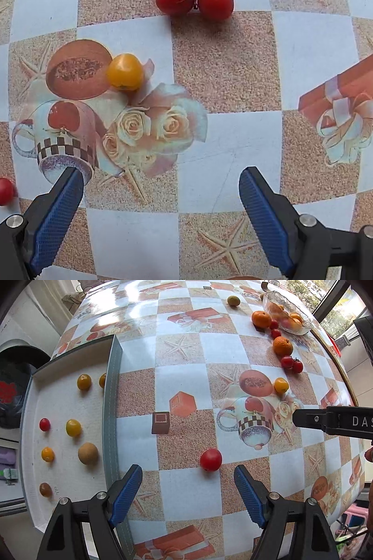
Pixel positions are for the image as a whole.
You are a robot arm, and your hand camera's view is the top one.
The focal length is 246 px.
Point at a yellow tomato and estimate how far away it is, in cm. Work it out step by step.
Location: (125, 72)
Endpoints: (111, 61), (142, 85)
Span in the image = √((142 − 111)² + (85 − 61)²) = 39 px
Real span ≈ 2.3 cm
Distance = focal length × real span / span in the image = 246 × 2.3 / 39 = 14.5 cm
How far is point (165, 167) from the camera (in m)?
0.15
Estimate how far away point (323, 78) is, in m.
0.13
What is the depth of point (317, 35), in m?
0.13
